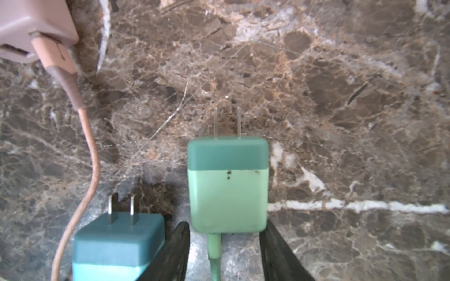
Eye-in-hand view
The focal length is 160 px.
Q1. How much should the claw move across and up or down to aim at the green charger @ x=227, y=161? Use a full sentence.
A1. The sideways and vertical offset from the gripper's axis to the green charger is 0.2 centimeters to the right and 4.5 centimeters up.

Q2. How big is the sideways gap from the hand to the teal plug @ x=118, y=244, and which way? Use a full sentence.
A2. The lateral move that lines the hand up with the teal plug @ x=118, y=244 is 5.5 centimeters to the left.

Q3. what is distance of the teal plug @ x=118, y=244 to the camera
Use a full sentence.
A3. In camera coordinates, the teal plug @ x=118, y=244 has a depth of 8.2 centimeters.

